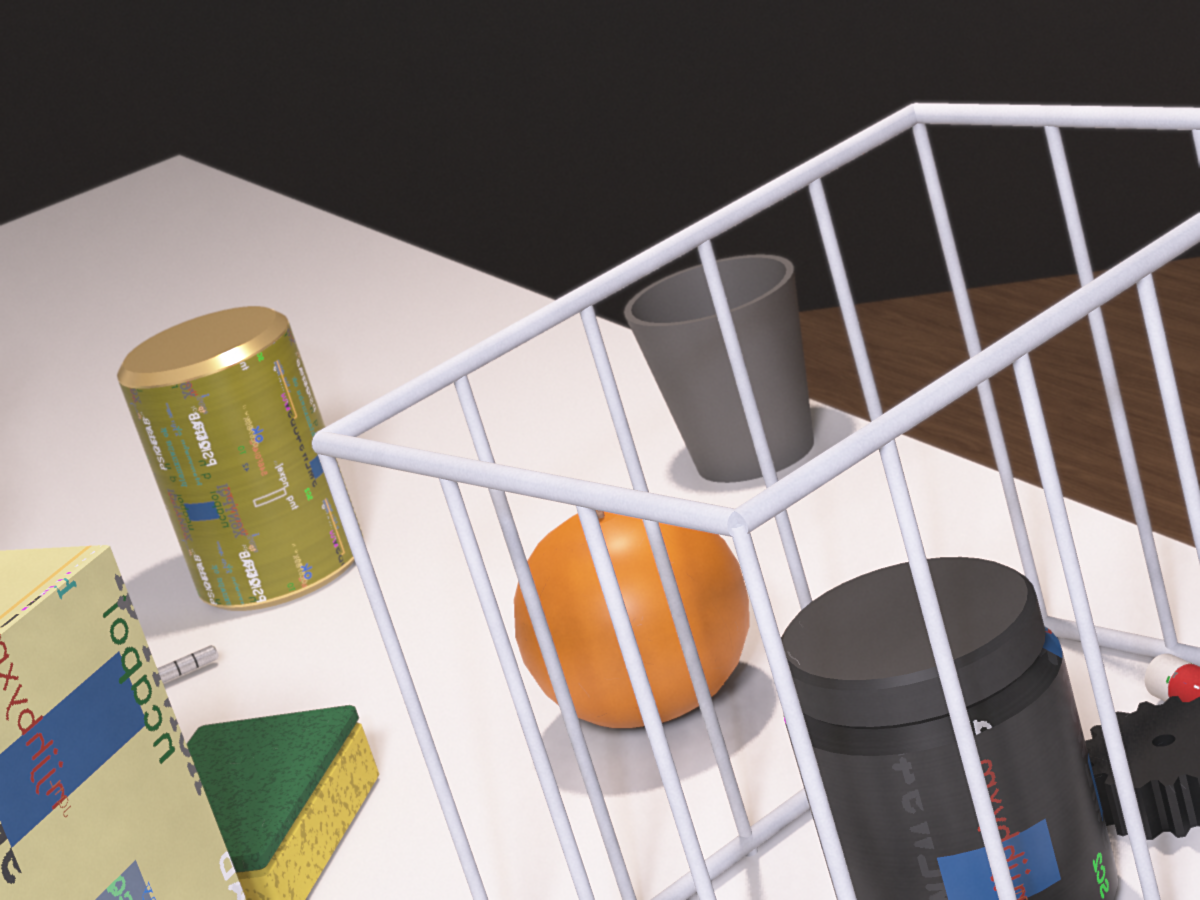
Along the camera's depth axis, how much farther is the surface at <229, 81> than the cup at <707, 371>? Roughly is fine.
about 261 centimetres
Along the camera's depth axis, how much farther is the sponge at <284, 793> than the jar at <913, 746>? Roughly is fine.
about 19 centimetres
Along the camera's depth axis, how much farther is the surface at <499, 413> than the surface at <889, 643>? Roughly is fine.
about 55 centimetres
